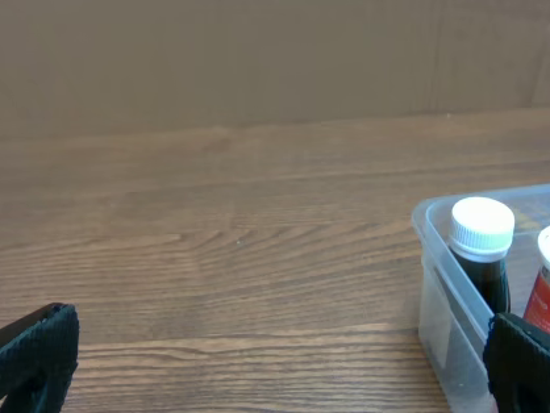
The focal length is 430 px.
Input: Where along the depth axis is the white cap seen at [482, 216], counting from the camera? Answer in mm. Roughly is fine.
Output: 210 mm
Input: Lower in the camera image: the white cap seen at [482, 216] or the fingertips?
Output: The fingertips
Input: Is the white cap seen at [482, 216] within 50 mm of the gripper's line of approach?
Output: Nope
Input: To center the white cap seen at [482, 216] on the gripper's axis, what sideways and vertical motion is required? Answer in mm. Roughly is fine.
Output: Right by 100 mm / down by 38 mm
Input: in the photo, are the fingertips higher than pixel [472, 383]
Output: Yep
